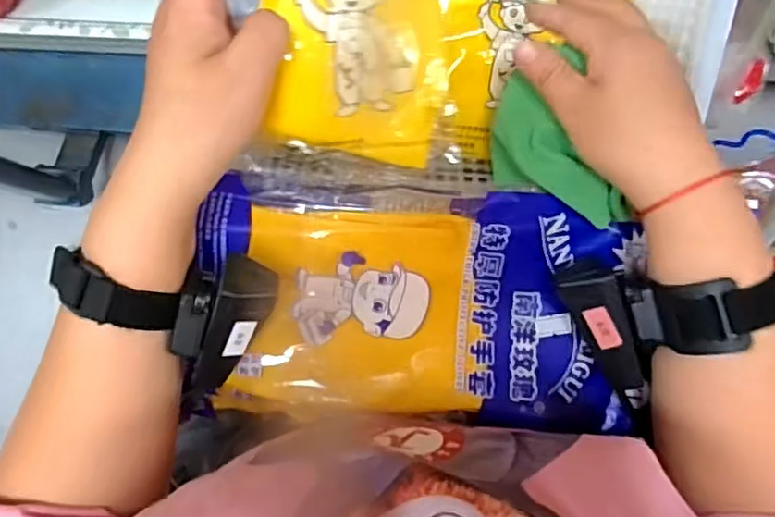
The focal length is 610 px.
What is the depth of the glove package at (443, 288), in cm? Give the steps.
Edges: (198, 224), (639, 256)
Real size ≈ 26.8 cm
Apparent size = √((639 − 198)² + (256 − 224)²) = 442 px
Depth = focal length × real size / apparent size = 610 × 26.8 / 442 = 37.0 cm
